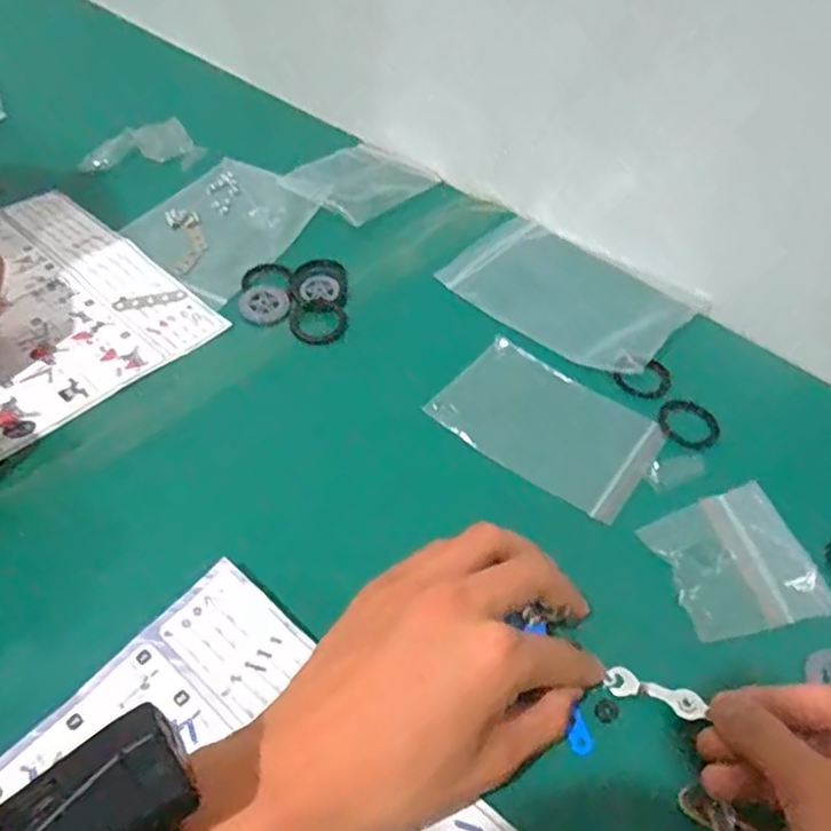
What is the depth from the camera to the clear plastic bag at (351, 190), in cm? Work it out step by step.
Opposite edges: (281, 183), (439, 179)
Physical size across the view: about 13.4 cm
Apparent size = sqrt((439 - 281)^2 + (183 - 179)^2) = 158 px
Focal length: about 710 px
Depth = focal length * physical size / apparent size = 710 * 13.4 / 158 = 60.2 cm
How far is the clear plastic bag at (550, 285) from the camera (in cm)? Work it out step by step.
Opposite edges: (469, 246), (659, 351)
Physical size across the view: about 15.9 cm
Apparent size = sqrt((659 - 469)^2 + (351 - 246)^2) = 217 px
Depth = focal length * physical size / apparent size = 710 * 15.9 / 217 = 52.0 cm
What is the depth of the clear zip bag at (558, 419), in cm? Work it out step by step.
Opposite edges: (455, 378), (640, 482)
Physical size across the view: about 13.2 cm
Apparent size = sqrt((640 - 455)^2 + (482 - 378)^2) = 212 px
Depth = focal length * physical size / apparent size = 710 * 13.2 / 212 = 44.2 cm
